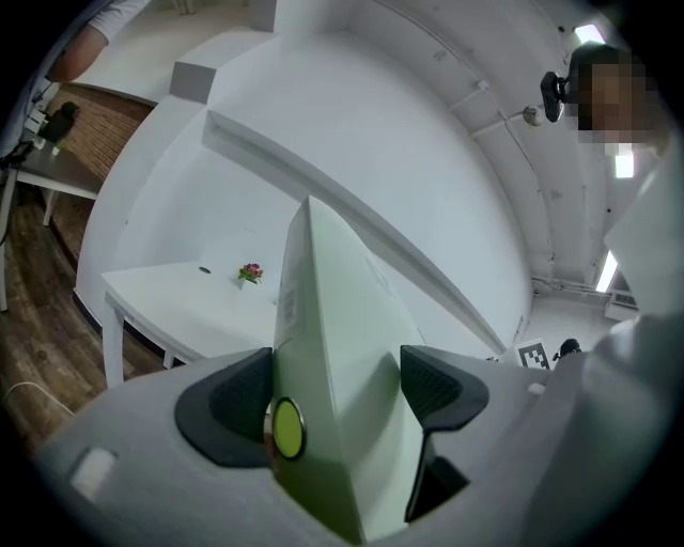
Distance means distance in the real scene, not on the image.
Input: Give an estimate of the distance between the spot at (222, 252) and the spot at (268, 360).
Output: 0.966 meters
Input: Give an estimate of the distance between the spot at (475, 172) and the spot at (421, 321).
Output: 1.637 meters
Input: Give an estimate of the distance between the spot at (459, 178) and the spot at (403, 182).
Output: 0.725 meters
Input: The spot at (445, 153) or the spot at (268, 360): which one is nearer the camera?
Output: The spot at (268, 360)
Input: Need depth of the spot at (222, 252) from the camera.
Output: 0.783 meters
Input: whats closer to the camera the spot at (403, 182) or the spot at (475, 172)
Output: The spot at (403, 182)
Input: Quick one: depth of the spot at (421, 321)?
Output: 1.329 meters
